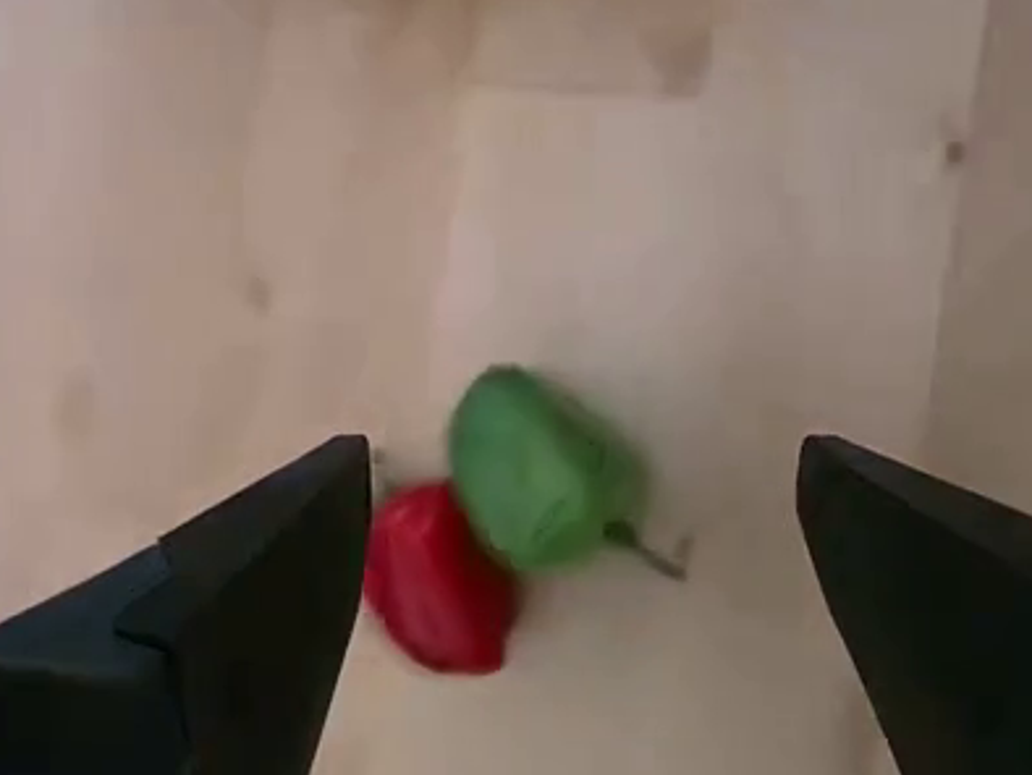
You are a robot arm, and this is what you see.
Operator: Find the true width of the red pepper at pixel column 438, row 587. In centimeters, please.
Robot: 2.2cm.
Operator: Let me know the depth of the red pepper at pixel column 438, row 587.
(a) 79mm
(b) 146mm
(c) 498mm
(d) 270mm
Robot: (b)
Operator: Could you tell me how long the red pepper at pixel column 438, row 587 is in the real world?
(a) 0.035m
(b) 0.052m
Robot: (a)
